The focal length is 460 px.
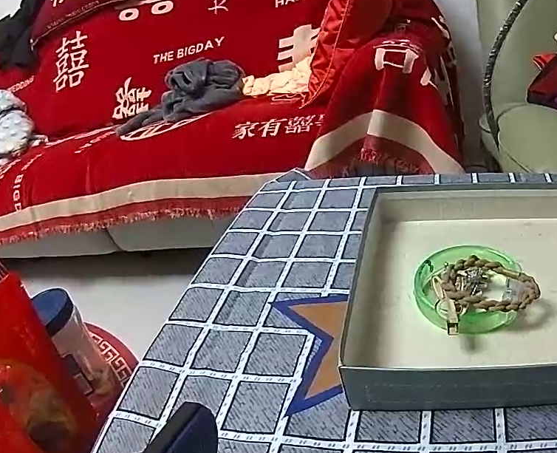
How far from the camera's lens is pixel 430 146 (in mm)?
893

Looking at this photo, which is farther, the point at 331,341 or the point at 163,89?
the point at 163,89

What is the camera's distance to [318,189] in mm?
482

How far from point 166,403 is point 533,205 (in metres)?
0.33

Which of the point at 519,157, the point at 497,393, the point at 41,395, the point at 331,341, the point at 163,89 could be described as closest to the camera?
the point at 497,393

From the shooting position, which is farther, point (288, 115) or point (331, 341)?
point (288, 115)

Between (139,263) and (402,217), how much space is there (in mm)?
1326

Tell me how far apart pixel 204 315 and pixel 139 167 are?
3.175 feet

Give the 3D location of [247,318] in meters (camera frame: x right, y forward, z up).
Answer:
(-0.023, 0.321, -0.064)

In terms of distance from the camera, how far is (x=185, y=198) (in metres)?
1.17

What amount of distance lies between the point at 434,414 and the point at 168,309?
118.8 centimetres

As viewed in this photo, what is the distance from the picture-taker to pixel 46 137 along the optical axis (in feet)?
6.20

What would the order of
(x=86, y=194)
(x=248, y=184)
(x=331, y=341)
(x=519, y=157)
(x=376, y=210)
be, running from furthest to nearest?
(x=86, y=194)
(x=248, y=184)
(x=519, y=157)
(x=376, y=210)
(x=331, y=341)

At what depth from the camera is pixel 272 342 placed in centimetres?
29.4

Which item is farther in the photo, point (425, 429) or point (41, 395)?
point (41, 395)

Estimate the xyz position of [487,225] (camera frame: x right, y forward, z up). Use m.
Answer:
(0.176, 0.357, 0.003)

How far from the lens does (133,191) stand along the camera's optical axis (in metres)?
1.22

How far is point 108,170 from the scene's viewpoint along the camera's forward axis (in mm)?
1262

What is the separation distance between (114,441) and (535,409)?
24.6 centimetres

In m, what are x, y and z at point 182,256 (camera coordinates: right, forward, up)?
(-0.333, 1.540, -0.096)

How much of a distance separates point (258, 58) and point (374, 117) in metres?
0.76

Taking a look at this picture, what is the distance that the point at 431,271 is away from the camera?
11.76 inches

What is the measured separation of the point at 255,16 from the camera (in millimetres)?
1513
